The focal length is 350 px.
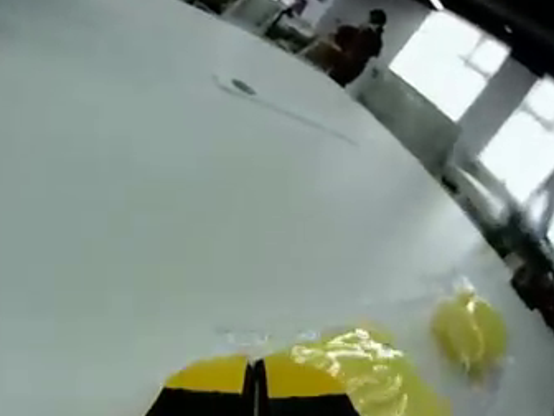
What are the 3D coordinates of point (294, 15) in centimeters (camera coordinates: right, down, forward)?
(21.1, -207.0, 337.4)

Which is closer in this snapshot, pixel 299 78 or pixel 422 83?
pixel 299 78

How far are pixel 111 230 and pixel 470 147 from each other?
5244 millimetres

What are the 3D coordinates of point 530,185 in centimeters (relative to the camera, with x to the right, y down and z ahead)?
(341.6, -25.5, 379.5)

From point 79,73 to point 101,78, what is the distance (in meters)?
0.02

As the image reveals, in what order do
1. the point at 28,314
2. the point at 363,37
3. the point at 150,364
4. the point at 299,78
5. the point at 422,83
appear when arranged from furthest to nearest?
1. the point at 422,83
2. the point at 363,37
3. the point at 299,78
4. the point at 150,364
5. the point at 28,314

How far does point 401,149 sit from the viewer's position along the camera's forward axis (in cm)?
93.8

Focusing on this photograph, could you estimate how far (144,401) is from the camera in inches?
4.36

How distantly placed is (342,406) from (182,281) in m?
0.11

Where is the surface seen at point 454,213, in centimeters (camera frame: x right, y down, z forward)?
(41.8, 1.7, 74.9)

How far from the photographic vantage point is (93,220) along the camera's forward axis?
159mm

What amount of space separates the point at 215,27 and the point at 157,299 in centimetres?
77.7

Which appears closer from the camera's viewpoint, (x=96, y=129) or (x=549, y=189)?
(x=96, y=129)

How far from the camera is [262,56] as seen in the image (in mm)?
774

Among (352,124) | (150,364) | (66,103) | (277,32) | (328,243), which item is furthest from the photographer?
(277,32)

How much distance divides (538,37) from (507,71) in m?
1.04

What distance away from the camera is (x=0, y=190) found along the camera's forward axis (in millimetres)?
131

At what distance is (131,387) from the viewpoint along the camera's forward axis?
4.40 inches

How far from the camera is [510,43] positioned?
3.97 m

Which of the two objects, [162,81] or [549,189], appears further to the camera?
[549,189]

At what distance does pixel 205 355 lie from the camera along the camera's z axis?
143mm

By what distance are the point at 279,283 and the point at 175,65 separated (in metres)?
0.31

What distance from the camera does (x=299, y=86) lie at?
2.406 feet
